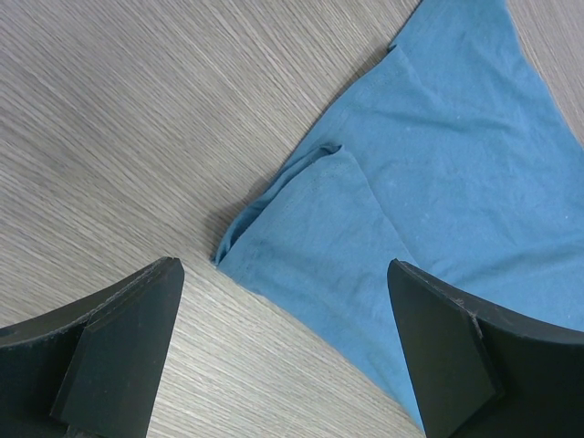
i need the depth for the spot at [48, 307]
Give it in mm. 209 millimetres, roughly.
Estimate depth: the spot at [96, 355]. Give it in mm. Around 82 millimetres.
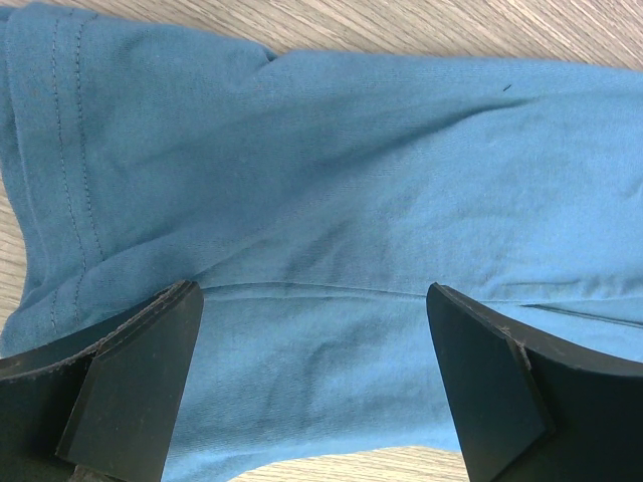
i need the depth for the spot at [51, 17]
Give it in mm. 125 millimetres, roughly.
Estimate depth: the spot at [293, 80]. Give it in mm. Around 150 millimetres.
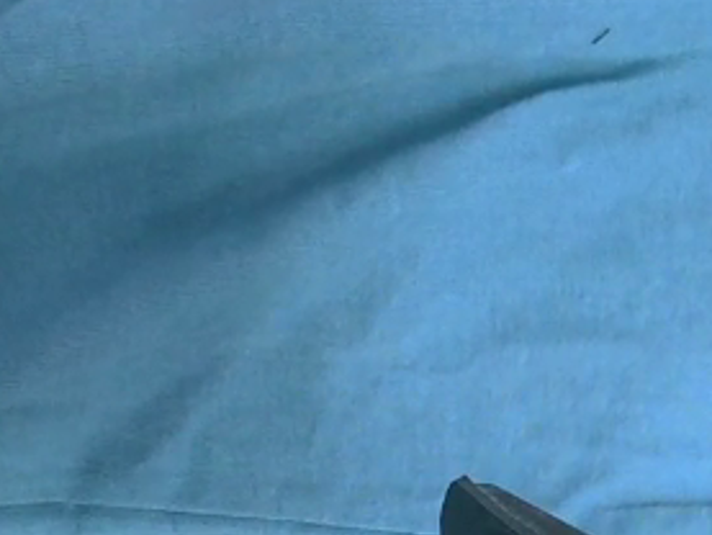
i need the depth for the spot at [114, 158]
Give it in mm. 177 millimetres, roughly.
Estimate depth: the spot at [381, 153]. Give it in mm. Around 200 millimetres.
